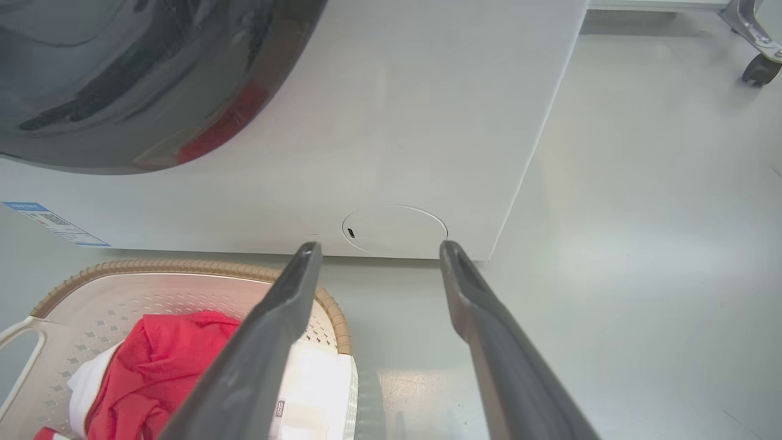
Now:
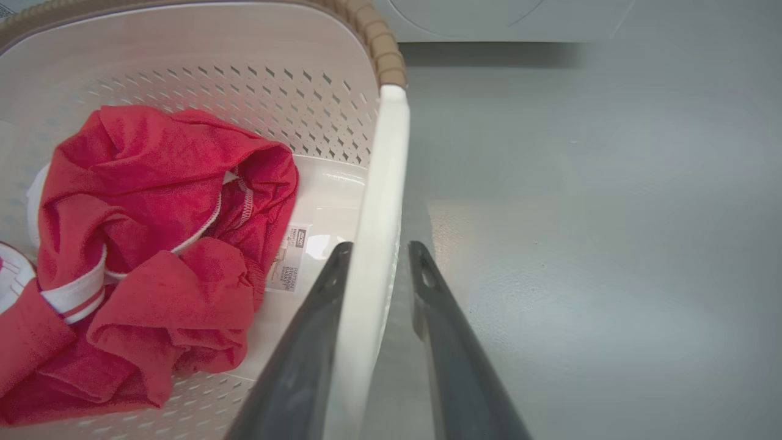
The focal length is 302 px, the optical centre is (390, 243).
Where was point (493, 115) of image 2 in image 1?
[418, 297]
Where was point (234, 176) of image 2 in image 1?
hidden
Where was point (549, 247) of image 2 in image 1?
[462, 397]
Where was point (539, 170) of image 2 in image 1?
[451, 337]
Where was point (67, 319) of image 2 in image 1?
out of view
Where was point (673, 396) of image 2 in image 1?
out of view
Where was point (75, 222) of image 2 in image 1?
[128, 417]
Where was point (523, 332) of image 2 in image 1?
out of view
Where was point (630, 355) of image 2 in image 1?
out of view
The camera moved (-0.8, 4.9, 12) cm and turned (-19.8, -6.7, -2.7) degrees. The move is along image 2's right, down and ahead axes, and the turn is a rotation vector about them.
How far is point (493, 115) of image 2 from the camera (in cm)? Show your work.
Same point in image 1: (418, 297)
Lens distortion: small
Without the rotation = (418, 297) rotated by (19.8, 6.7, 2.7) degrees = (454, 194)
Shift in y = 194 - 115 = 79 px
Pixels from centre = 194 - 243 = -49 px
Depth = (focal length · move down - pixels from centre · move ahead) / shift = (302 · 4.9 - (-49) · 12) / 79 = (1479.8 - (-588)) / 79 = 2067.8 / 79 = 26.2 cm
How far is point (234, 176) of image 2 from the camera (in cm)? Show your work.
Same point in image 1: hidden, so can't triangulate
Depth ≈ 22.1 cm
